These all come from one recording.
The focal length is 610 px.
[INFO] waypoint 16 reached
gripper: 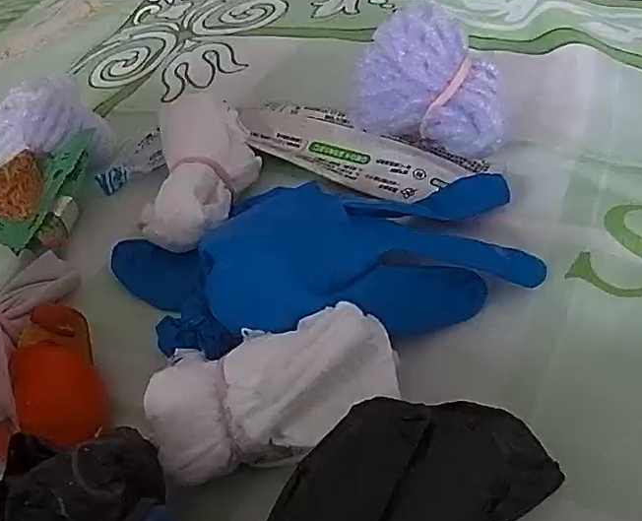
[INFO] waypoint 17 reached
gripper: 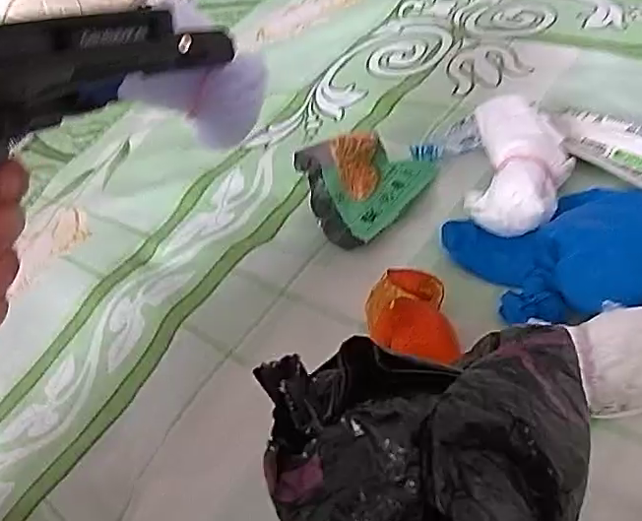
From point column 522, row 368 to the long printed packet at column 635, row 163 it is 22 cm.
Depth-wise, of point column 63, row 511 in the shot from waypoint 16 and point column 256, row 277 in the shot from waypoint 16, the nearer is point column 63, row 511 in the shot from waypoint 16.
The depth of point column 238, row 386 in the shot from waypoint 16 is 16 cm.
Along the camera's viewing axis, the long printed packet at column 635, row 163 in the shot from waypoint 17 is 27 cm out.
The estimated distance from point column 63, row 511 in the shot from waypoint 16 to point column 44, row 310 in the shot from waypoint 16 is 11 cm.
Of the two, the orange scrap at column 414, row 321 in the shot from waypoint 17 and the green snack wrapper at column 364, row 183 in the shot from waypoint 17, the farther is the green snack wrapper.
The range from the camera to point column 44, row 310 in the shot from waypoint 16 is 22 cm.
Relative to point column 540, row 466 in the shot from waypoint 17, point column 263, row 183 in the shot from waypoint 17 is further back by 32 cm.
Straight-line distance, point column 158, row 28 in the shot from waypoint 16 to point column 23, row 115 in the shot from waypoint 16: 19 cm.
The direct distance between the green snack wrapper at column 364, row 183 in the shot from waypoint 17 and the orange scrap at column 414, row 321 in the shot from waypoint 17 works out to 10 cm.
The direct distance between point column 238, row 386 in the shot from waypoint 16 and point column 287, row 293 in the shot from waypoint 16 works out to 4 cm.
